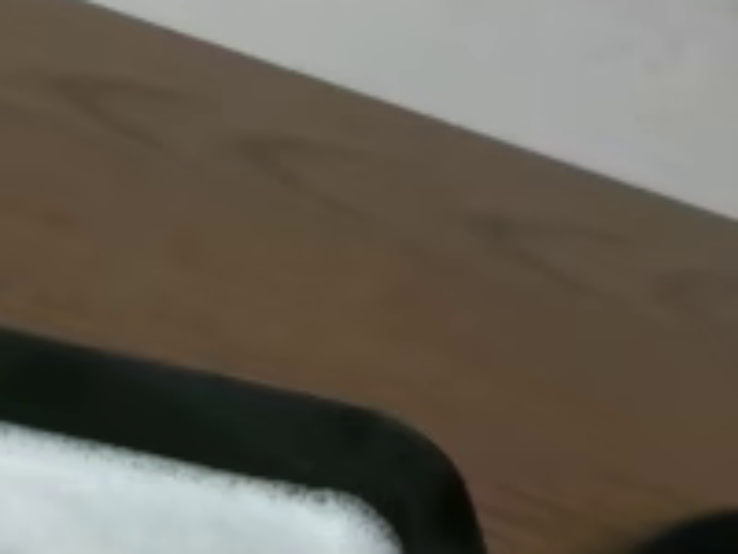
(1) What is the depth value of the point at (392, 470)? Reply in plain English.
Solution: Estimated at 13.2 inches.
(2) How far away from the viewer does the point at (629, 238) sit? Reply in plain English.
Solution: The camera is 23.9 inches from the point at (629, 238).
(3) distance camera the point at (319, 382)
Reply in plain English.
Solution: I'd estimate 16.3 inches.
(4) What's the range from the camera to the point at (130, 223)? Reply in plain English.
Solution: Maybe 17.5 inches.
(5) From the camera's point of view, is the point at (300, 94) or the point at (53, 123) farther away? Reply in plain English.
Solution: That would be the point at (300, 94).
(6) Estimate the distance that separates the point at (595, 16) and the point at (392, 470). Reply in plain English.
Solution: Around 13.7 inches, point to point.
